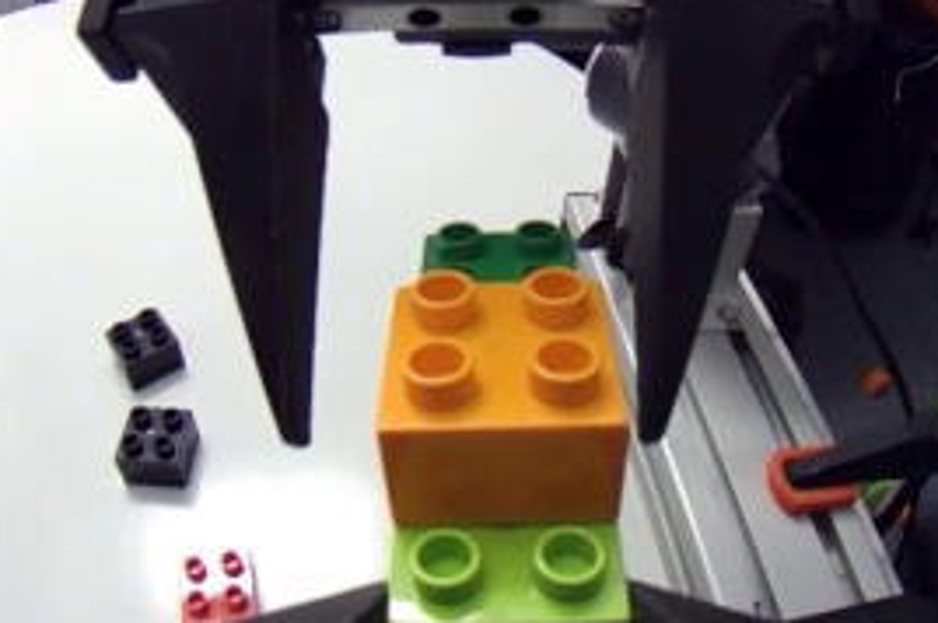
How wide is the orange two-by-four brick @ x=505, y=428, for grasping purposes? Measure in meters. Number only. 0.032
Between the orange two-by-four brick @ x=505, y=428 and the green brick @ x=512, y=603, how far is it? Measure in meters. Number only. 0.024
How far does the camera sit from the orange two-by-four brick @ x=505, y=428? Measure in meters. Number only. 0.103
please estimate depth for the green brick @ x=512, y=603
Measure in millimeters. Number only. 104
